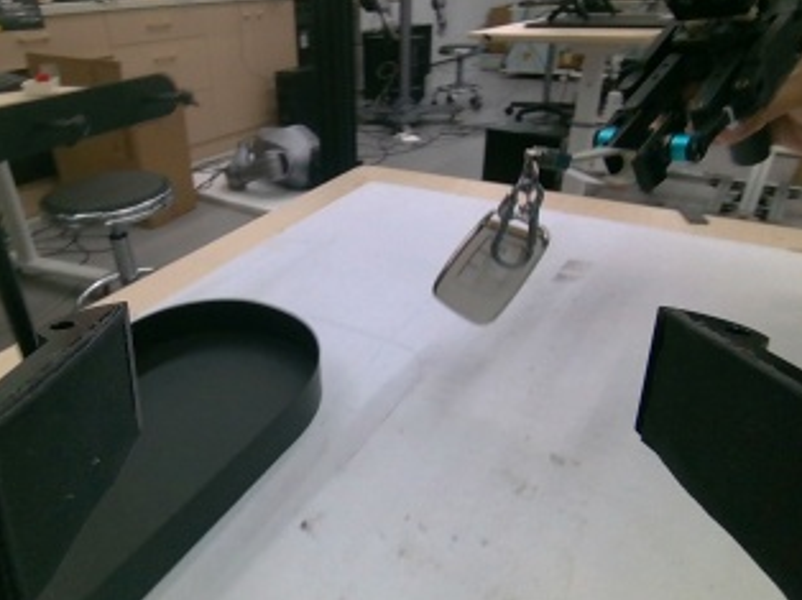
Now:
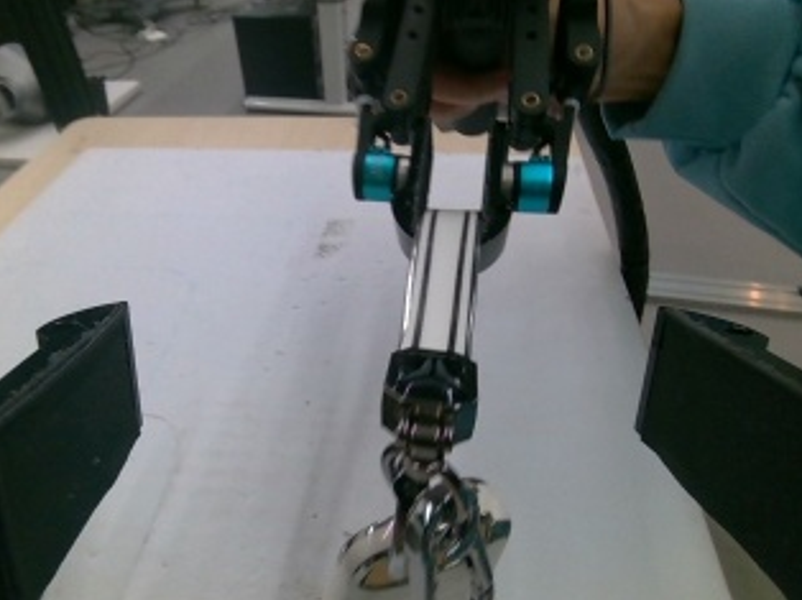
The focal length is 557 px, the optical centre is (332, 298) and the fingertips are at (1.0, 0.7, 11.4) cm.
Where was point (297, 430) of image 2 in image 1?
[520, 382]
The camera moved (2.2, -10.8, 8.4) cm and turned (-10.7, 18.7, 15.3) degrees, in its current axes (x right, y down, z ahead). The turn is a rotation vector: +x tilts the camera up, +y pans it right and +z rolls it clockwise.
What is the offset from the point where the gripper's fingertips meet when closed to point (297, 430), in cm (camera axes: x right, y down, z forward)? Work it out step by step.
Same point in image 1: (520, 382)
Lens distortion: small
Without the rotation = (520, 382) rotated by (10.7, -18.7, -15.3) degrees = (334, 250)
Shift in y = 250 - 430 = -180 px
Pixels from centre = 250 - 298 = -48 px
Depth = (focal length * move down - pixels from centre * move ahead) / shift = (557 * (-10.8) - (-48) * 8.4) / (-180) = (-6015.6 - (-403.2)) / (-180) = -5612.4 / (-180) = 31.2 cm
Right of the camera = (x - centre x) * depth / focal length = (297 - 332) * 31.2 / 557 = -2.0 cm
Down from the camera = (y - centre y) * depth / focal length = (430 - 298) * 31.2 / 557 = 7.4 cm
Offset = (right, down, depth) - fingertips = (-2.0, 7.4, 31.2) - (1.0, 0.7, 11.4) = (-3.0, 6.7, 19.8) cm
Is that point where the fingertips would close? no
